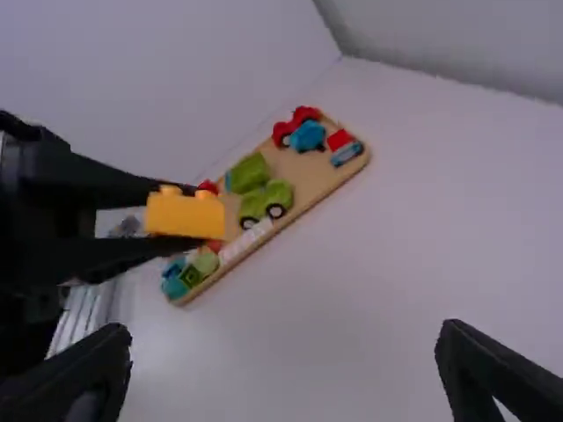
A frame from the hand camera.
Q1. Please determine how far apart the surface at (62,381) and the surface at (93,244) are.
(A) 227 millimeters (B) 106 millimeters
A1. B

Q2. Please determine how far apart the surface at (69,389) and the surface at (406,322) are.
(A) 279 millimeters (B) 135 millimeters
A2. A

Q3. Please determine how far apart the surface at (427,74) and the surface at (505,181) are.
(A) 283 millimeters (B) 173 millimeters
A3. A

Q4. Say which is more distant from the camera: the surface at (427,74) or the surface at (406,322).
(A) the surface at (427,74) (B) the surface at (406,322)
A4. A

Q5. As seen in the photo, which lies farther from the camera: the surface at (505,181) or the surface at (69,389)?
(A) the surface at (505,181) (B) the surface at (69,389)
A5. A

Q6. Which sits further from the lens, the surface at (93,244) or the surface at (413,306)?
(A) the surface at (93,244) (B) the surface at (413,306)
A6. B

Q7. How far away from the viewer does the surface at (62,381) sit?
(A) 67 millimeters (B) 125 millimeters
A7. A

